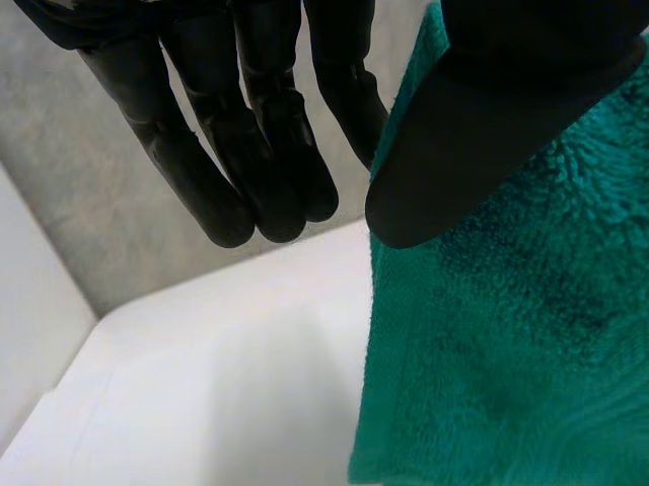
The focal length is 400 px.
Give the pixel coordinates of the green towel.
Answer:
[507,335]

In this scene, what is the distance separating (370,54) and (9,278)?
492 mm

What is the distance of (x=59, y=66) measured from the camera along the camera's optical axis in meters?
0.453

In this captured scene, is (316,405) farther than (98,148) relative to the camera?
No

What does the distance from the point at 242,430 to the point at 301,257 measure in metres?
0.275

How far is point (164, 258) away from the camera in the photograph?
1.819ft

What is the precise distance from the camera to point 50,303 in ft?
1.506

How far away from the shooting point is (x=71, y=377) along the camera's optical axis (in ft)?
1.371

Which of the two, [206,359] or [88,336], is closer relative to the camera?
[206,359]

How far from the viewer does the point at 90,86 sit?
1.527 ft

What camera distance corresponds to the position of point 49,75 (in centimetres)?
45.4

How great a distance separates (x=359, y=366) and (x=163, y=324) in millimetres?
272

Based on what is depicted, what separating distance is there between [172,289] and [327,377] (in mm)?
341

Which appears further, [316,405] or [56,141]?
[56,141]

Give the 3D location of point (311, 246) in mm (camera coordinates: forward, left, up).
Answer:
(547, 19, 0)

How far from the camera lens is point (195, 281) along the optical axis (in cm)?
55.9

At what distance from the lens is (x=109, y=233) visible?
1.731ft

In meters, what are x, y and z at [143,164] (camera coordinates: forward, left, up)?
(0.507, 0.233, 0.105)
